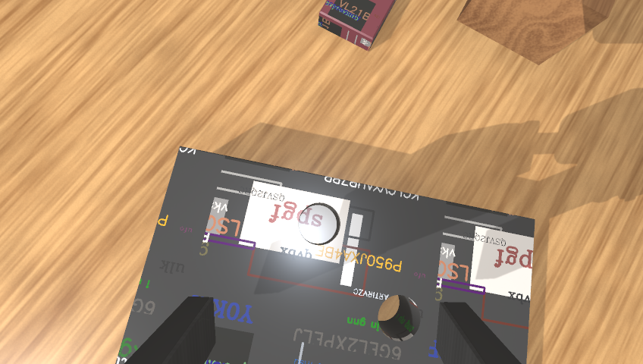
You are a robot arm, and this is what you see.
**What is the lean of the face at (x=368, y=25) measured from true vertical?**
approximately 90°

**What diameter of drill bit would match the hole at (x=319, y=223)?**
approximately 0.020 metres

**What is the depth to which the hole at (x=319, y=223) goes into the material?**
approximately 0.014 metres

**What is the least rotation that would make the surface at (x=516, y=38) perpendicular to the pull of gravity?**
approximately 90°

